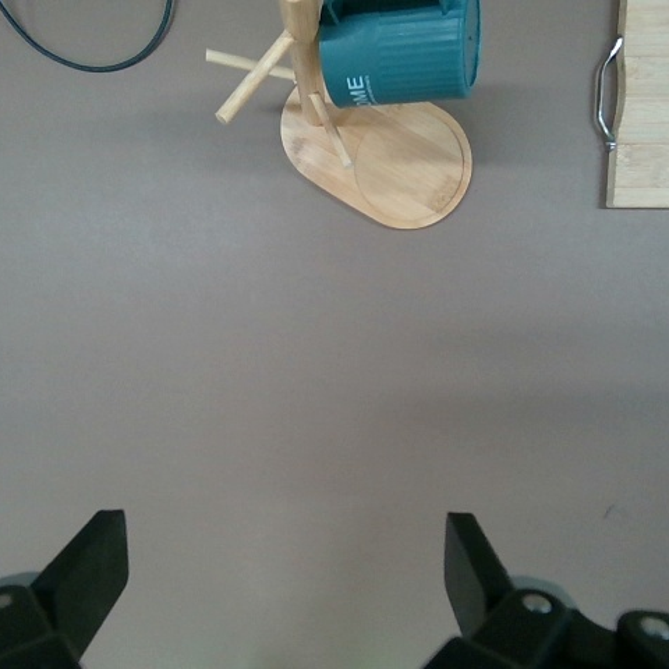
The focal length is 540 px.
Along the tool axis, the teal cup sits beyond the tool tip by 21.1 centimeters.
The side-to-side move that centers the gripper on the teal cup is 5.7 centimeters to the right.
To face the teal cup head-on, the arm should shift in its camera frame up.
